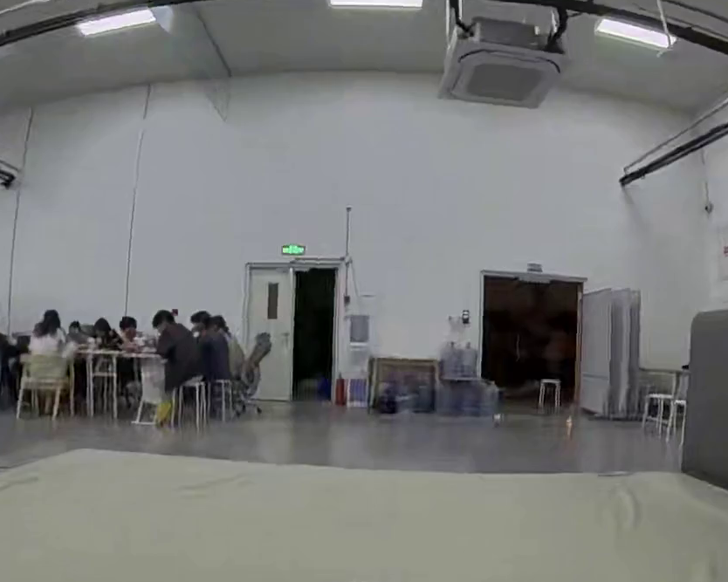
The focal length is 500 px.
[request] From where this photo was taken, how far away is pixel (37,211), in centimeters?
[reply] approximately 743.6 centimeters
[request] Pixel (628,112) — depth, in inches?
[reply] approximately 301.4 inches
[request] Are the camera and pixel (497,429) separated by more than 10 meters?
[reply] no
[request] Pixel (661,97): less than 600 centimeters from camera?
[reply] no
